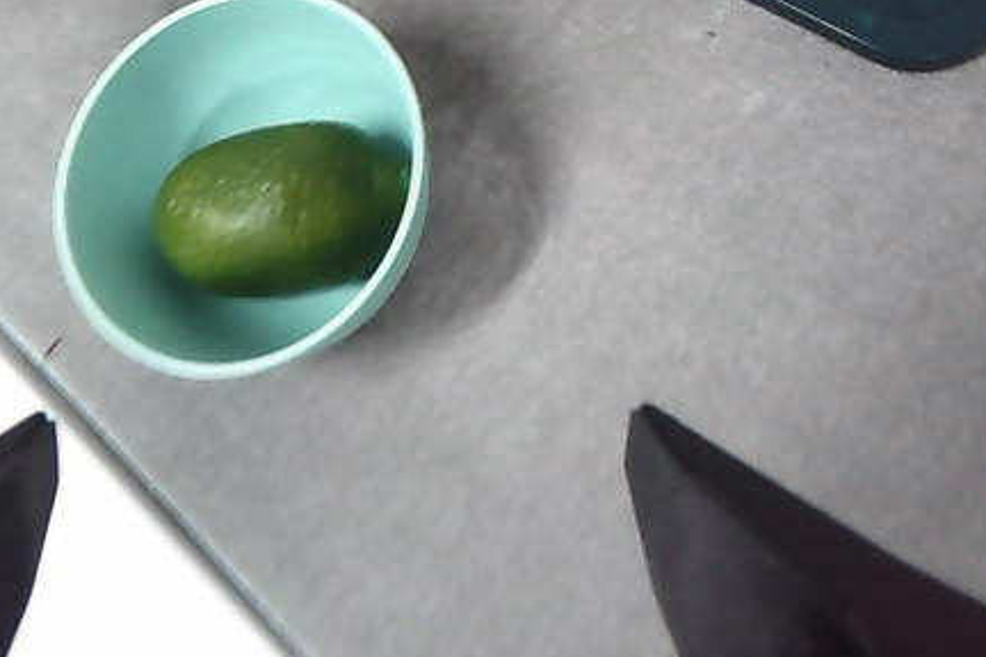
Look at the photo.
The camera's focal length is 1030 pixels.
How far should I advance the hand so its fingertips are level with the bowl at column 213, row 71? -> 0.237 m from the fingertips.
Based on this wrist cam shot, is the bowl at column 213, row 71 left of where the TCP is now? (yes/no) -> yes
